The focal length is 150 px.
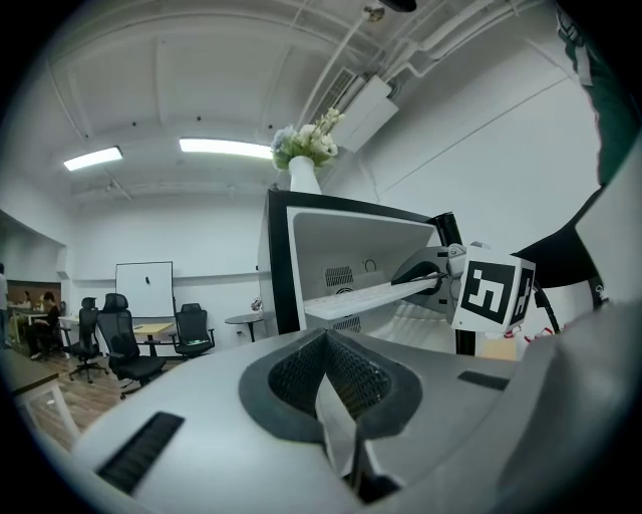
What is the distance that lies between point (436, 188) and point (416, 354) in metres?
1.793

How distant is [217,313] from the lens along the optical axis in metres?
2.198

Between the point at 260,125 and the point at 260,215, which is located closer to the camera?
the point at 260,125

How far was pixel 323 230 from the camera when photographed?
0.234 m

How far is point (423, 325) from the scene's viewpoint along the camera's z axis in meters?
0.353

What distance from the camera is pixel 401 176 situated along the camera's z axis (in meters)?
1.596

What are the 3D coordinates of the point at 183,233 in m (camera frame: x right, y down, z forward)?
(-2.482, -0.378, 2.115)

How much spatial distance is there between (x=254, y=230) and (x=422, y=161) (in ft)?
9.433

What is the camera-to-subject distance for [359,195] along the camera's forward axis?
2.209 metres

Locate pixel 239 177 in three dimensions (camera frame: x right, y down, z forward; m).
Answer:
(-1.554, -1.442, 2.430)

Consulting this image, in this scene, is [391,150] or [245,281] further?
[245,281]

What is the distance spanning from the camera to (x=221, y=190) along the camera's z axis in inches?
96.59

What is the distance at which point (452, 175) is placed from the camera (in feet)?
3.595

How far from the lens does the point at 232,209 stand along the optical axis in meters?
2.628

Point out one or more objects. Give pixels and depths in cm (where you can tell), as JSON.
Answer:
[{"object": "fridge", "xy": [281, 262], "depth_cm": 15.0}, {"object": "shelf", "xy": [371, 296]}]

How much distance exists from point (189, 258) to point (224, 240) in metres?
0.702

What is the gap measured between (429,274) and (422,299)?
0.047 metres

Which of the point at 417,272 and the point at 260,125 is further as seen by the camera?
the point at 260,125
